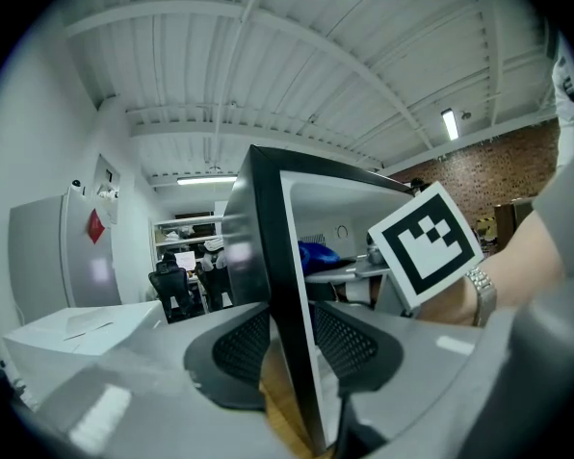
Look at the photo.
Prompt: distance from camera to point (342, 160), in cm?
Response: 314.1 cm

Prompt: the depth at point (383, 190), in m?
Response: 0.197 m

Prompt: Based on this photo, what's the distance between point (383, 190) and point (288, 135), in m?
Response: 2.537 m

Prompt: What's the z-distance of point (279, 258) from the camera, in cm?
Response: 10.0 cm

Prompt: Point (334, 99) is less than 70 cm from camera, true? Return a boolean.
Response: False

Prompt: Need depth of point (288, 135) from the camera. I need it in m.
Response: 2.211 m

